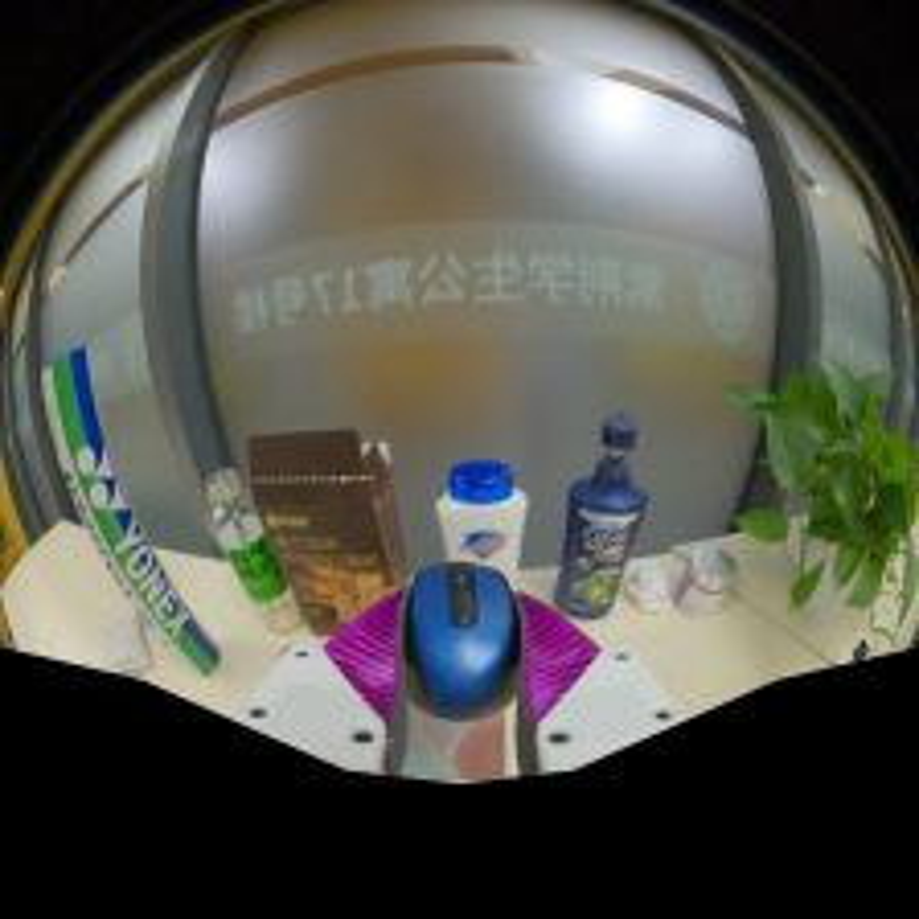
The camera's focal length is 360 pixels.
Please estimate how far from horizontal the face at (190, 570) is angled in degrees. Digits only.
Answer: 0
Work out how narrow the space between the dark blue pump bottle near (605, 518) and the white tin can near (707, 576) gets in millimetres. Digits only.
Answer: 92
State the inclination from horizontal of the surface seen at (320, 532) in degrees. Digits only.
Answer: 90
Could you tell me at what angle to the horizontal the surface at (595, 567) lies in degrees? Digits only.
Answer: 90
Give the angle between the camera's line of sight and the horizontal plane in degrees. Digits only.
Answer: 26
